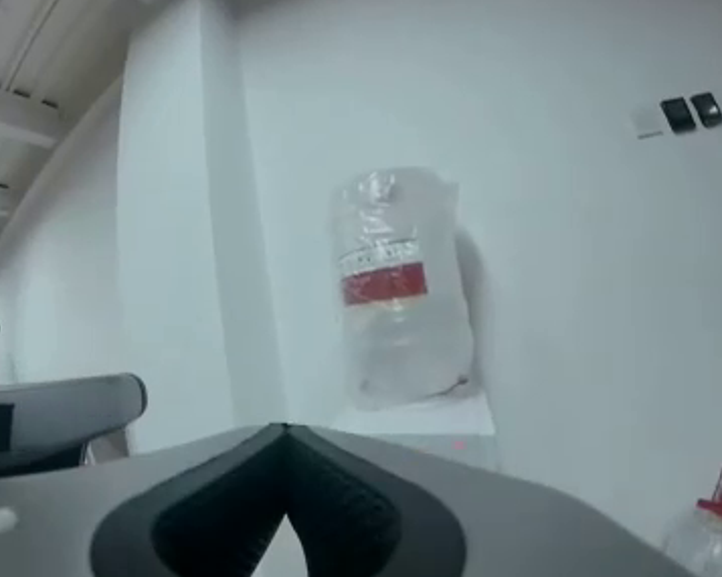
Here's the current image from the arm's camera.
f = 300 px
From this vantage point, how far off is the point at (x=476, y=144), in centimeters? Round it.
77

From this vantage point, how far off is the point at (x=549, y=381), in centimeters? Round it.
69

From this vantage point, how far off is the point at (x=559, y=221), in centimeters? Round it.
70

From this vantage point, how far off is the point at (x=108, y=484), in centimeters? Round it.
5

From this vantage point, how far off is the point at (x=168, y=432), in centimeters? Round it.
77

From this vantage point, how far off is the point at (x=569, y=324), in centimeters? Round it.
68

